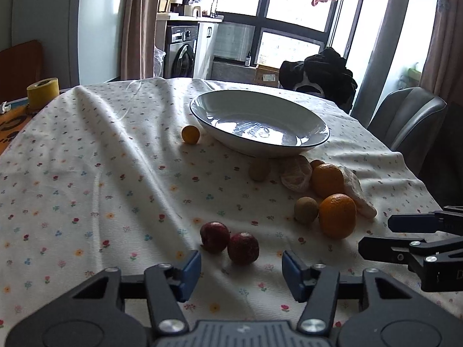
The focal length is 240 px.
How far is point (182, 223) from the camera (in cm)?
20.6
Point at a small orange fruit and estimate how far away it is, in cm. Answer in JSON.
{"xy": [338, 210], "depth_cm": 21.2}
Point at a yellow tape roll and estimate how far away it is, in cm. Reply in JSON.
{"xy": [49, 88], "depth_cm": 35.5}
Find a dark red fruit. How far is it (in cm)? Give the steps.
Pixel: (215, 235)
Edge pixels: (213, 222), (218, 252)
Size in pixels = √((218 − 213)² + (252 − 222)²) = 30 px
Physical size ≈ 2.5 cm
Depth = focal length × physical size / size in pixels = 240 × 2.5 / 30 = 20.0 cm
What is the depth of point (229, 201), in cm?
24.4
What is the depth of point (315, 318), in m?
0.062
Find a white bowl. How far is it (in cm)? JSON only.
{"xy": [253, 123], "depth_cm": 38.2}
